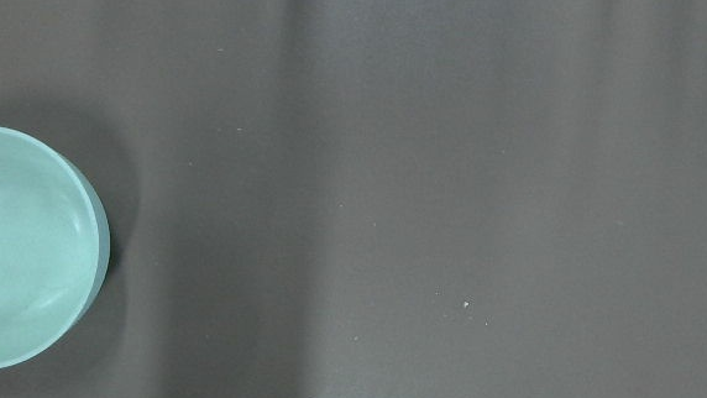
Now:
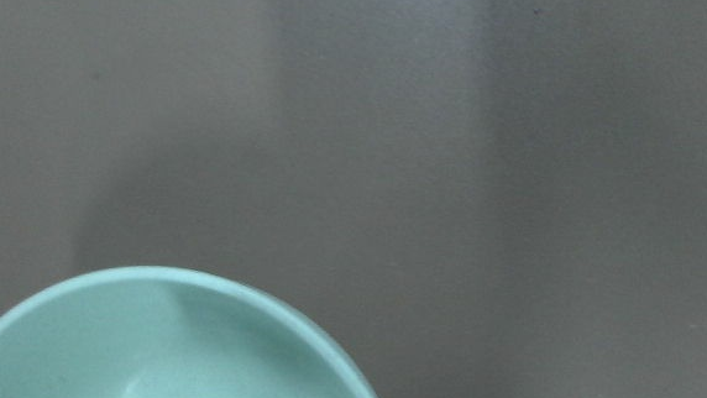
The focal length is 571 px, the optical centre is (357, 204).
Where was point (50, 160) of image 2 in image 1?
out of view
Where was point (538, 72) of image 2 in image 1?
out of view
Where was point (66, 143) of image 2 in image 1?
out of view
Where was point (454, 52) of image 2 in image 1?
out of view
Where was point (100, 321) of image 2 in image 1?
out of view
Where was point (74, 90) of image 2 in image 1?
out of view
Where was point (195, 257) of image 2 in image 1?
out of view
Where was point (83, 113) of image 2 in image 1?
out of view
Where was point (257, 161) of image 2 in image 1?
out of view
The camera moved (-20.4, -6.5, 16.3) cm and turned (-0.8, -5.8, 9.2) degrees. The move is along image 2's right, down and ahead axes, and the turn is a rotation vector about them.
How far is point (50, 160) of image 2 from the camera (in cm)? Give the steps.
Same point in image 1: out of view, so can't triangulate
Estimated depth ≈ 24.8 cm
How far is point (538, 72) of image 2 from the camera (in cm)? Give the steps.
Same point in image 1: out of view, so can't triangulate
Estimated depth ≈ 22.2 cm
